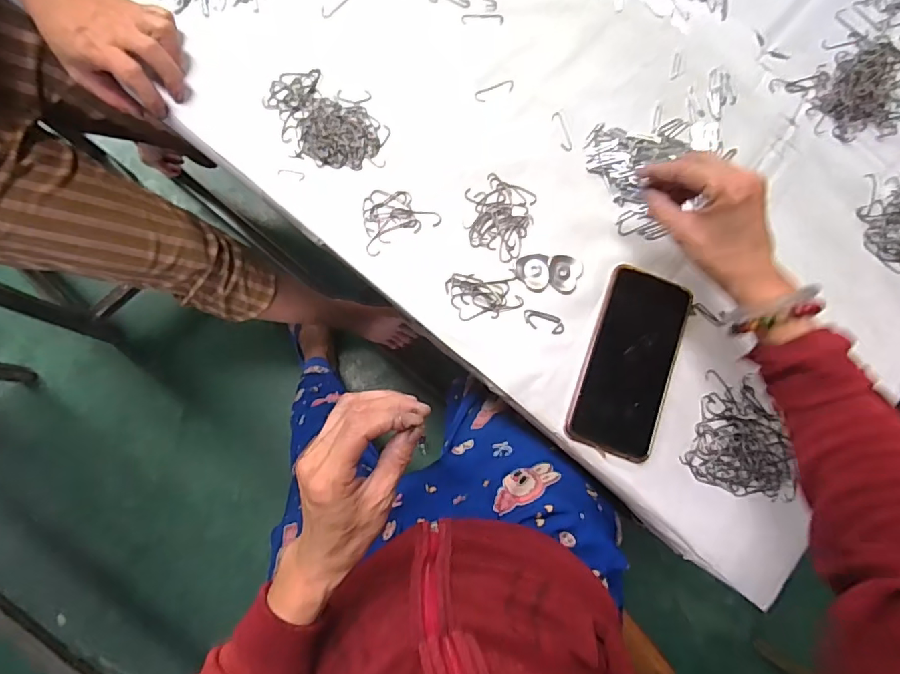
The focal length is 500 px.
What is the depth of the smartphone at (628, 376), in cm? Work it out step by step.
Opposite edges: (657, 277), (603, 452)
Real span across the view ≈ 16.9 cm
Span in the image = √((657 − 603)² + (452 − 277)²) = 183 px
Distance from the camera = focal length × real span / span in the image = 500 × 16.9 / 183 = 46.2 cm
